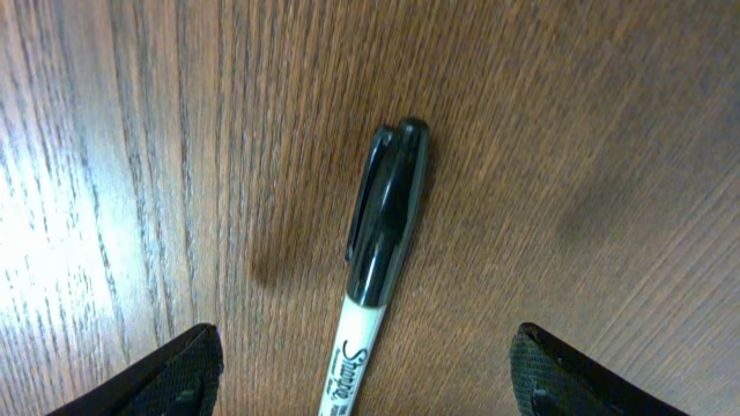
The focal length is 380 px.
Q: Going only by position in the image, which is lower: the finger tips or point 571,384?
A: Point 571,384
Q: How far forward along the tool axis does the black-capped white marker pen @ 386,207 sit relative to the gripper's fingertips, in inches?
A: 0.4 inches
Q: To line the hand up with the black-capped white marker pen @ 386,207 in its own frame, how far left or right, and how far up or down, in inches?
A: Right: 0.2 inches / up: 1.3 inches
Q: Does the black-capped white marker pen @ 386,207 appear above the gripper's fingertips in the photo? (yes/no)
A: Yes
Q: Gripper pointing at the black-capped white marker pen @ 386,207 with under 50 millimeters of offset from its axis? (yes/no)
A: Yes
